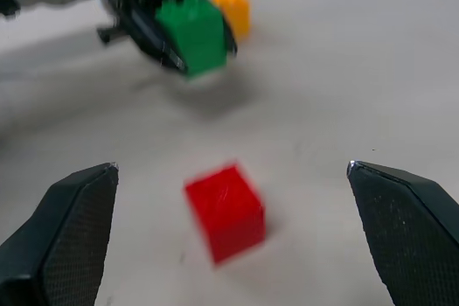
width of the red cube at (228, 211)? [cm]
approx. 2.9 centimetres
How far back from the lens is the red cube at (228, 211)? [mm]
approx. 158 millimetres
